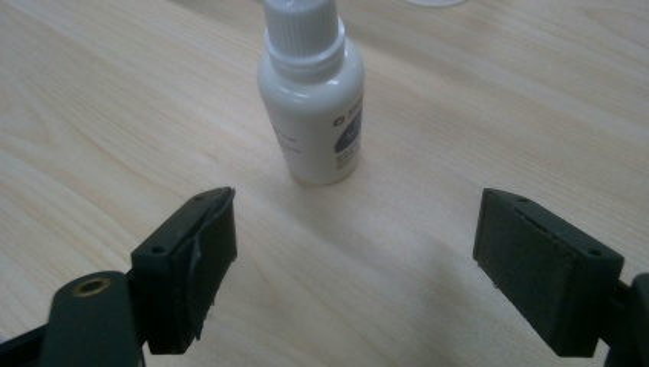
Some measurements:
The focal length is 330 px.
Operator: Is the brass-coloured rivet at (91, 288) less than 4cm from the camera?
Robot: No
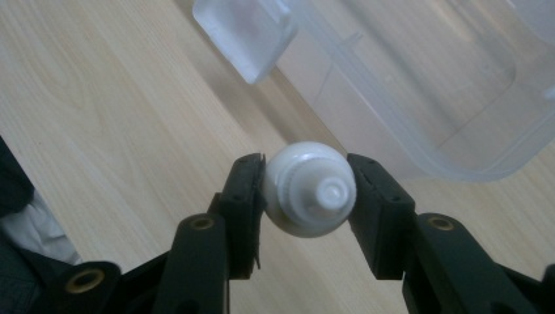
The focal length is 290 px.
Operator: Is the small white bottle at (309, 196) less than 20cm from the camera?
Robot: Yes
